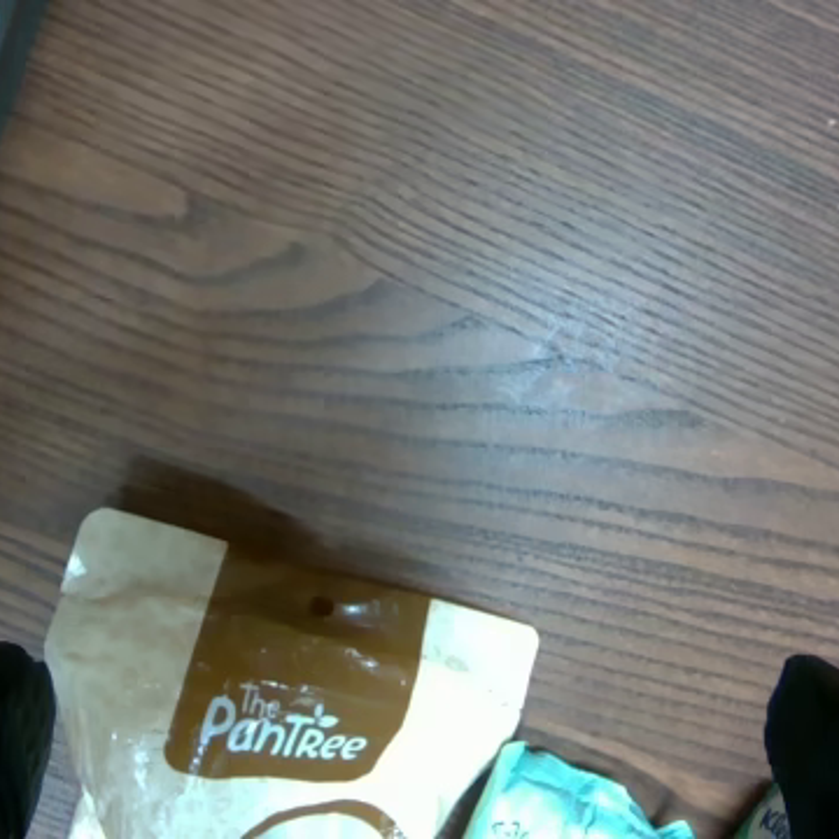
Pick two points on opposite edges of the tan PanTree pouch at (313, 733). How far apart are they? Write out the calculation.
Actual size ≈ 14.1 cm
Edges: (48, 660), (475, 778)
Apparent size = sqrt((475 - 48)^2 + (778 - 660)^2) = 443 px
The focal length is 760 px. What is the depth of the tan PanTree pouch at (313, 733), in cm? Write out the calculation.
Distance = focal length * actual size / apparent size = 760 * 14.1 / 443 = 24.2 cm
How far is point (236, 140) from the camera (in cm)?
24.2
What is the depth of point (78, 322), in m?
0.24
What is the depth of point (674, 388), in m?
0.26
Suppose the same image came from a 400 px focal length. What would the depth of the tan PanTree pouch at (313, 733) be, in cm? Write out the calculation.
Distance = focal length * actual size / apparent size = 400 * 14.1 / 443 = 12.7 cm
